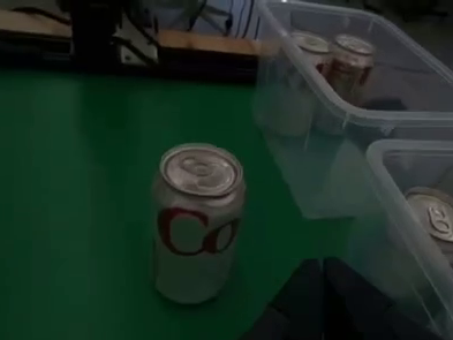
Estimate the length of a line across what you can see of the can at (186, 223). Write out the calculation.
Real size: about 5.6 cm
Edges: (156, 223), (239, 223)
Size in the image = 239 - 156 = 83 px
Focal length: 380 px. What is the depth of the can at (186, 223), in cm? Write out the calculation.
Distance = focal length * real size / size in the image = 380 * 5.6 / 83 = 25.6 cm
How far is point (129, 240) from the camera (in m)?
0.344
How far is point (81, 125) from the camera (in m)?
0.439
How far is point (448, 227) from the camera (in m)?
0.264
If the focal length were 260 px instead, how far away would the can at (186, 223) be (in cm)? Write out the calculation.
Distance = focal length * real size / size in the image = 260 * 5.6 / 83 = 17.5 cm
